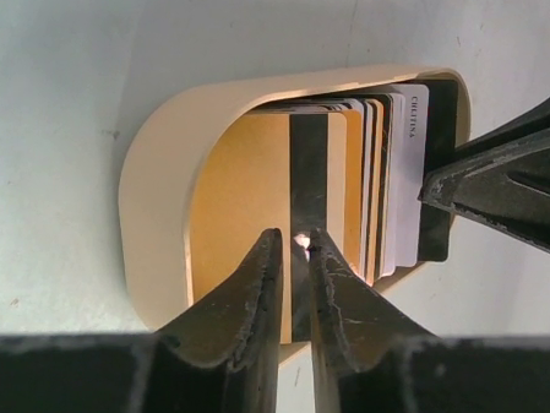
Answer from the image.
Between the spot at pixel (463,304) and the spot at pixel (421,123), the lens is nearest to the spot at pixel (421,123).
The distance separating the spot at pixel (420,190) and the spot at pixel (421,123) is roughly three centimetres.
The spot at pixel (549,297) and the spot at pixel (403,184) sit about fifty-eight centimetres from each other.
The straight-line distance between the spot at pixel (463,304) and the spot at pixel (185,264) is thirty-seven centimetres.
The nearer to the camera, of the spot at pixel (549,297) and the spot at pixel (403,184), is the spot at pixel (403,184).
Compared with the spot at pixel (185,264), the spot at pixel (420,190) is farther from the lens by eight centimetres.
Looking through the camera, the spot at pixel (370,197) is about twenty-one centimetres away.
